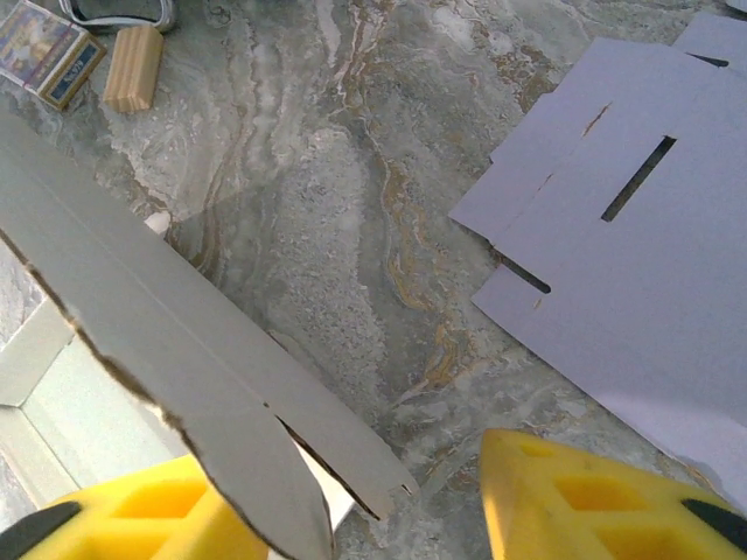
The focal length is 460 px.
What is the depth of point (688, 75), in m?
0.219
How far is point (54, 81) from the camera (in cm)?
32.6
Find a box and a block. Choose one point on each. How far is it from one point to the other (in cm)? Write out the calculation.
Box: at (50, 55), depth ≈ 33.0 cm
Block: at (138, 47), depth ≈ 31.5 cm
Offset in the image plane ≈ 7.2 cm
Depth offset = 33.0 - 31.5 = 1.5 cm
Total distance = √(offset in the image plane² + depth offset²) = √(7.2² + 1.5²) = 7.4 cm
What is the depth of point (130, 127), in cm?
31.8
